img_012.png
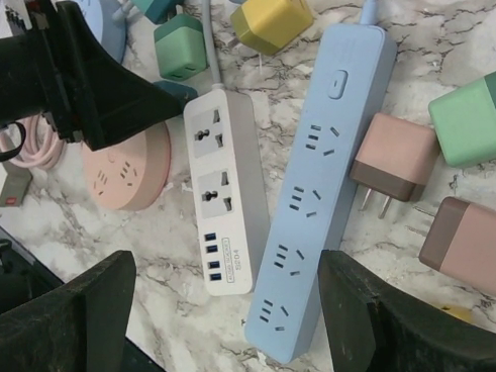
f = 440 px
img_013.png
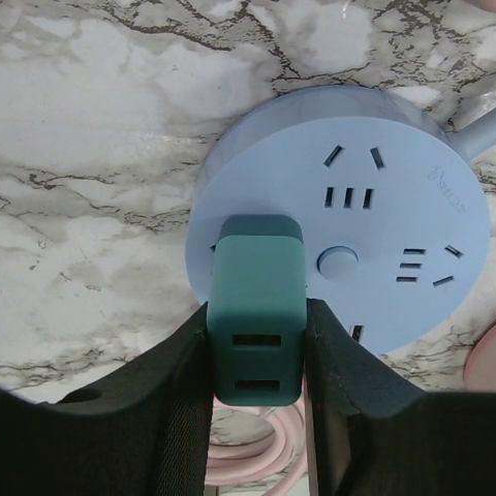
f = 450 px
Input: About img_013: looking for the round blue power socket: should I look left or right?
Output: Right.
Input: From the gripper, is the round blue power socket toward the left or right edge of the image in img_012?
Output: Left.
